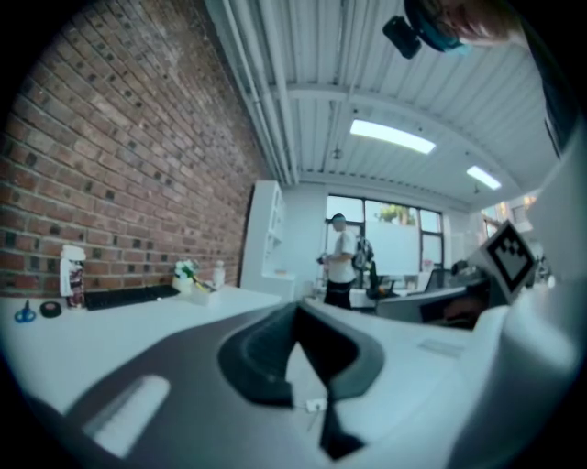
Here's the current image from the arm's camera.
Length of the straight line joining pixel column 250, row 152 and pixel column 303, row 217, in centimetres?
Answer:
163.0 cm
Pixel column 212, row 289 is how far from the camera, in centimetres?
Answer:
61.3 cm
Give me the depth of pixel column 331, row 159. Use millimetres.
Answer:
2470 mm
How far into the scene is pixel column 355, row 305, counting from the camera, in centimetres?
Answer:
246.8 cm
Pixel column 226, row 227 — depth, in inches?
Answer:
48.1 in
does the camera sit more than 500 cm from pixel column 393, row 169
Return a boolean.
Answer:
False
